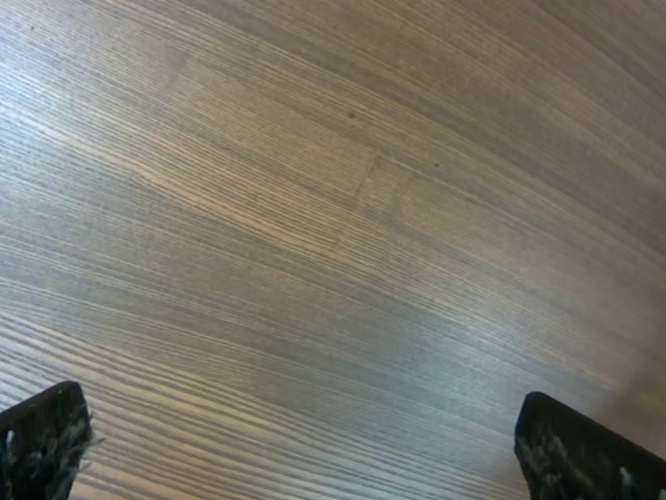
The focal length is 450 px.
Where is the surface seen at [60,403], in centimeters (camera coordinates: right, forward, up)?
(-5.2, 8.2, -2.9)

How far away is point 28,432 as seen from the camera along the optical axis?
0.237 ft

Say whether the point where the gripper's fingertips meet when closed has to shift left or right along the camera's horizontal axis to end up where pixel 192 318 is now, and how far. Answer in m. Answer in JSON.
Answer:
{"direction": "left", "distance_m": 0.103}

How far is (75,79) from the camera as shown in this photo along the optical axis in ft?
0.989

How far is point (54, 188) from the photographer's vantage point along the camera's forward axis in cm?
30.3

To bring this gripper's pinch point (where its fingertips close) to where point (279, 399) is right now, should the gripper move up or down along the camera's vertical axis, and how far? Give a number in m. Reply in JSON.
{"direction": "down", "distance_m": 0.089}

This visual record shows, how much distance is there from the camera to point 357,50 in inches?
14.26

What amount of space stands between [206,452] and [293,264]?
0.166 m

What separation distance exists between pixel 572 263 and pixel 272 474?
1.122 ft

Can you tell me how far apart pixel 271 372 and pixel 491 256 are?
0.224 m

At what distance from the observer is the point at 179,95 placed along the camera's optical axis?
1.062 ft

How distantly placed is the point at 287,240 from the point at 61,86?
0.635 ft

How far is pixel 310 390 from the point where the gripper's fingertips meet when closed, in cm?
29.5

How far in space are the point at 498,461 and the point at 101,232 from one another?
41.6 cm

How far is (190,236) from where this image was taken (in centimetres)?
33.5

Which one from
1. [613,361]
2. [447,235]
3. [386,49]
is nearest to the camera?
[386,49]

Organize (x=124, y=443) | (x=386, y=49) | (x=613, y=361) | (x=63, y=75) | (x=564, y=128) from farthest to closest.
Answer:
(x=613, y=361) → (x=564, y=128) → (x=386, y=49) → (x=124, y=443) → (x=63, y=75)

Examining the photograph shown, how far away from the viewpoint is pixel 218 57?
33.0cm

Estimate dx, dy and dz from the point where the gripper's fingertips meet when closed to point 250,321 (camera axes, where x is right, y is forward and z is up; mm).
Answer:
(-60, 261, -23)

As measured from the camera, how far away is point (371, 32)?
0.364 m

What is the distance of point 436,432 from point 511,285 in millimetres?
153

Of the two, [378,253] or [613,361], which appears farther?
[613,361]

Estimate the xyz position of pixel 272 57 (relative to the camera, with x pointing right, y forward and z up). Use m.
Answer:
(-0.047, 0.342, 0.147)

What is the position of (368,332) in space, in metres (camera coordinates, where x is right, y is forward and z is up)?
(0.030, 0.388, -0.071)

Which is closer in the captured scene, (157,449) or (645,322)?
(157,449)

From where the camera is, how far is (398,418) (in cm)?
40.6

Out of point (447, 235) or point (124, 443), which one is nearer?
point (124, 443)
